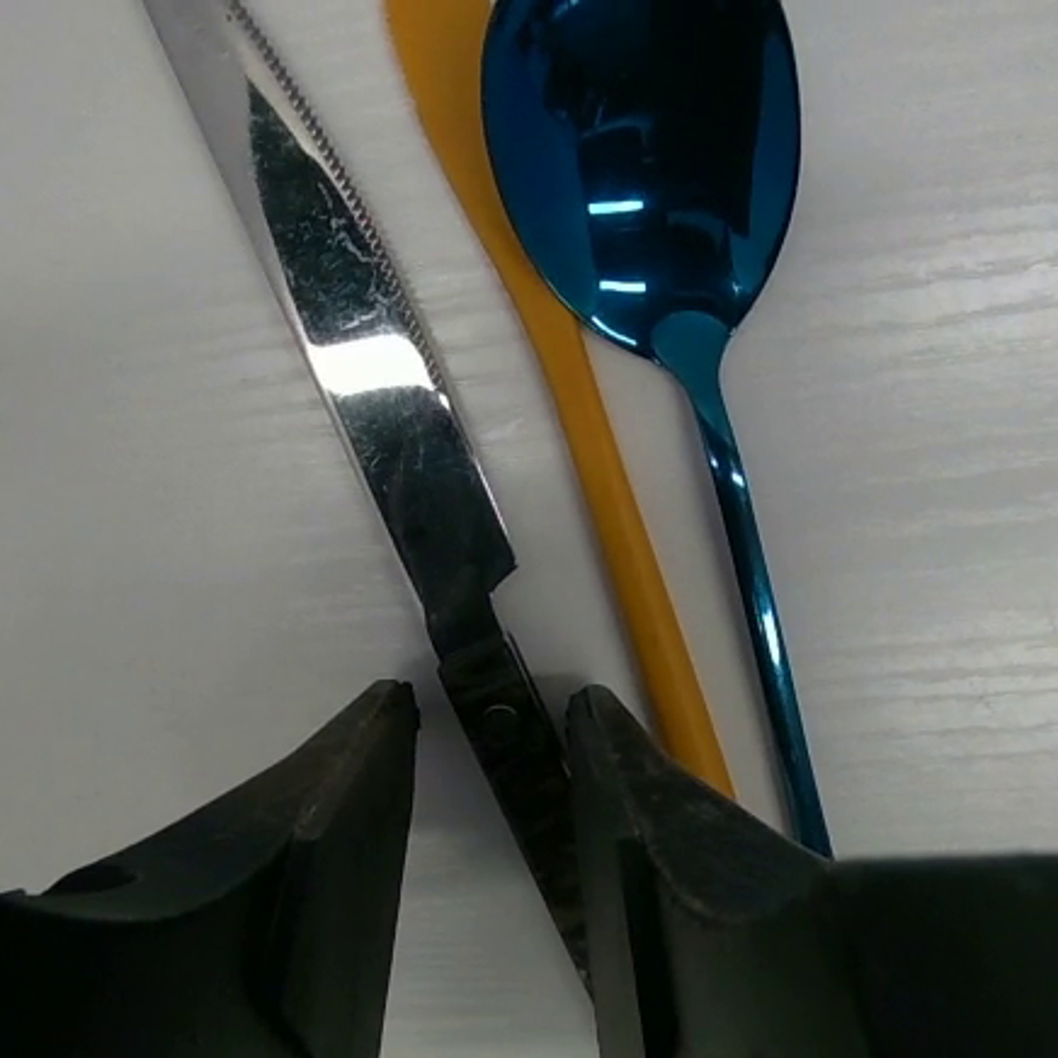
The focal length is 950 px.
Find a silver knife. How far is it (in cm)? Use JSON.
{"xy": [338, 285], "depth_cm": 13.6}
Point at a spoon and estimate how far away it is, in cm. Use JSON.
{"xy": [641, 120], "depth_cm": 12.1}
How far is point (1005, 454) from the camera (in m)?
0.138
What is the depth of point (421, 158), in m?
0.134
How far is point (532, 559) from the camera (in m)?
0.146
